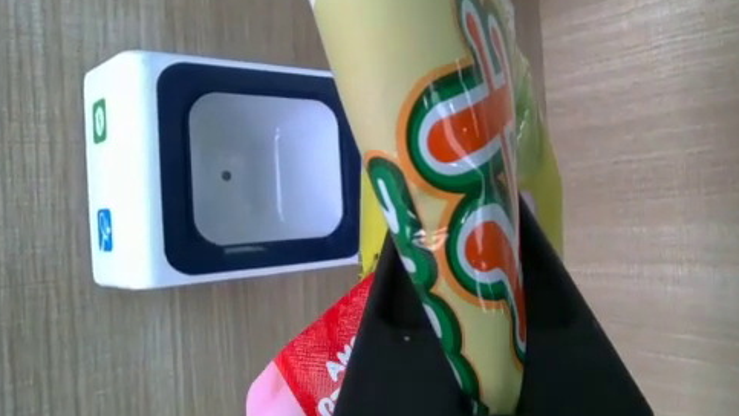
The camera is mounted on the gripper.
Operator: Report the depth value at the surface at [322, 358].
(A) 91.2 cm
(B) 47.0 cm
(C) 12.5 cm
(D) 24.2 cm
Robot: (C)
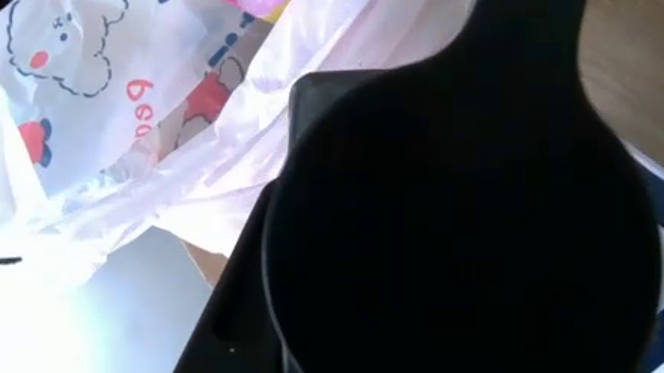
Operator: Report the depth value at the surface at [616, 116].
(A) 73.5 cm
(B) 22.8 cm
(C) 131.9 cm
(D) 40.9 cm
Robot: (B)
